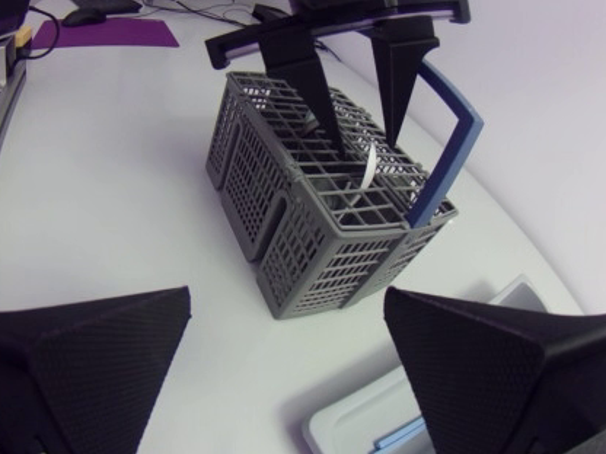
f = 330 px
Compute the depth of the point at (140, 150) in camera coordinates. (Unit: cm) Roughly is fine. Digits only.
35
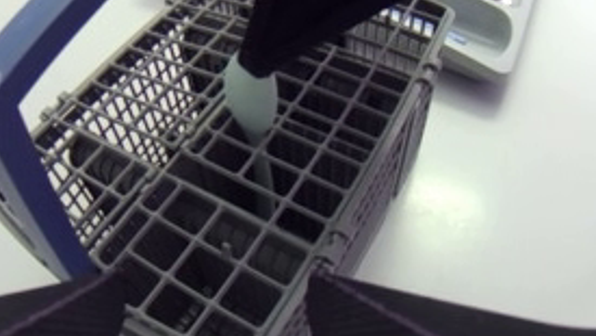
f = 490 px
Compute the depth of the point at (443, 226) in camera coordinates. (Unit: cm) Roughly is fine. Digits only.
31
